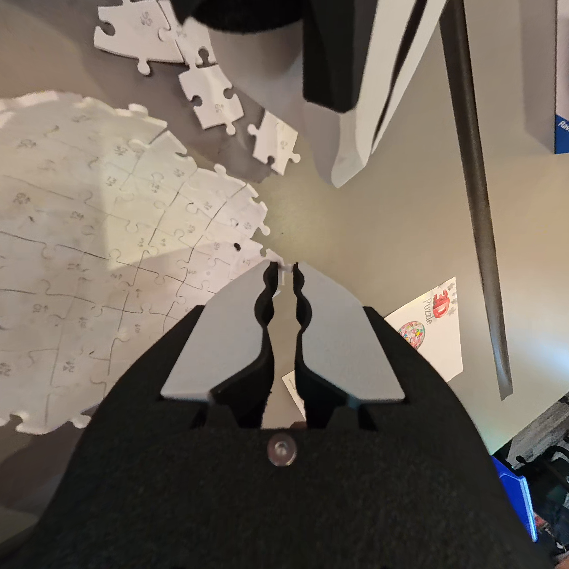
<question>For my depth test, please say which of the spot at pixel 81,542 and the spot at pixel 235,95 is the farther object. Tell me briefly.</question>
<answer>The spot at pixel 235,95 is the more distant one.</answer>
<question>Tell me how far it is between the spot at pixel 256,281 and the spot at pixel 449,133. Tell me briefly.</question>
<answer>I'd say 21.4 cm.</answer>
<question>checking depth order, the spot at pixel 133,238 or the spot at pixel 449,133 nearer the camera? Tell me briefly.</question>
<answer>The spot at pixel 133,238.</answer>
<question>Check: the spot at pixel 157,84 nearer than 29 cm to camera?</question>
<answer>Yep.</answer>
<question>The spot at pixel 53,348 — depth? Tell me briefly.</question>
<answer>The camera is 11.0 cm from the spot at pixel 53,348.</answer>
